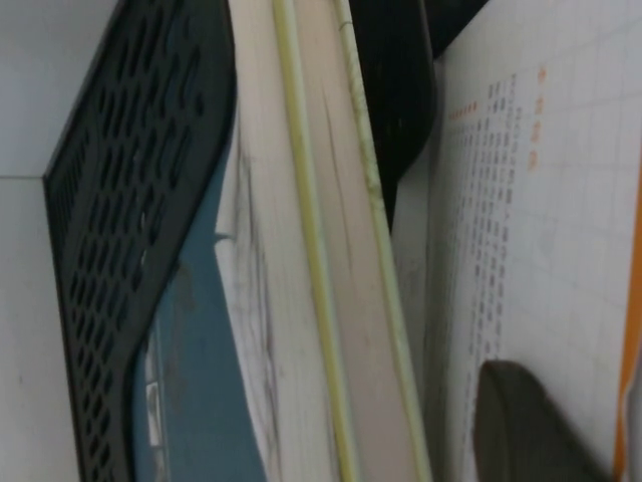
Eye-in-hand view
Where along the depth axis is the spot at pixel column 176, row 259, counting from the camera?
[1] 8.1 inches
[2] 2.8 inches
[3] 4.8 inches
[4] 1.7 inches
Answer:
[1] 8.1 inches
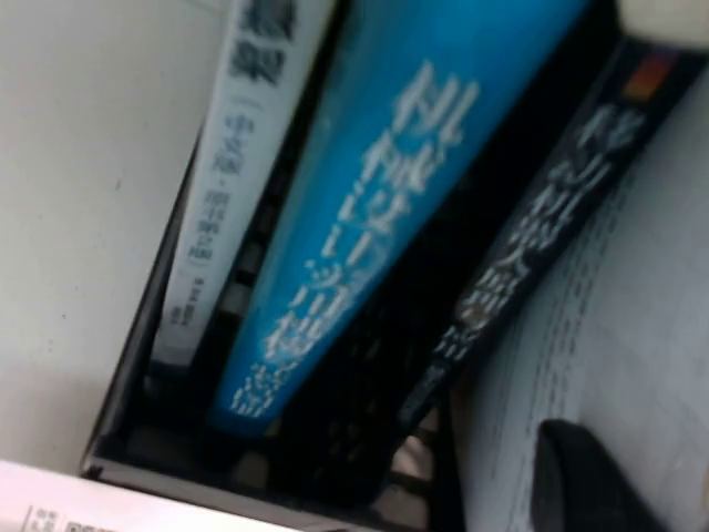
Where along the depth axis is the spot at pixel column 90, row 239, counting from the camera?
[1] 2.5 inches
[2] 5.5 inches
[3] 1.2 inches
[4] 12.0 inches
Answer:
[4] 12.0 inches
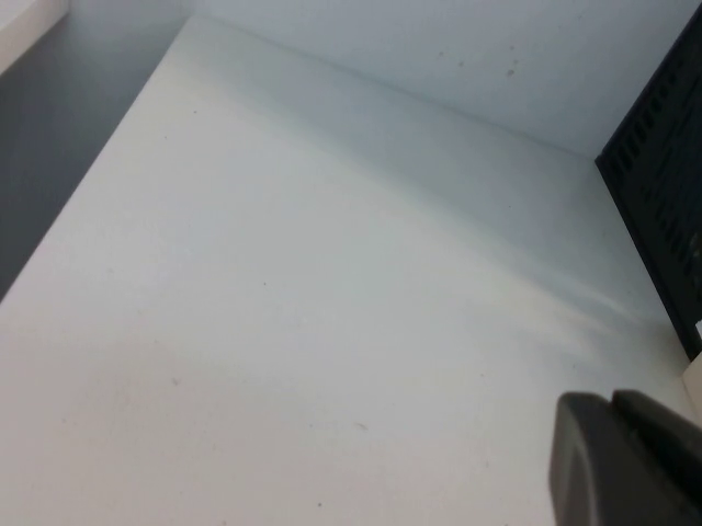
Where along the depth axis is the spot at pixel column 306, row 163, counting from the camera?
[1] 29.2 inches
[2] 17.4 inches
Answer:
[2] 17.4 inches
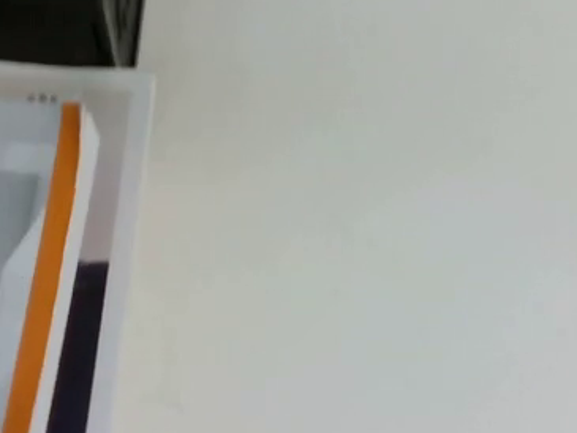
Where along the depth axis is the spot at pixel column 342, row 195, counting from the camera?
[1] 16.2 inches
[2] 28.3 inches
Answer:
[1] 16.2 inches
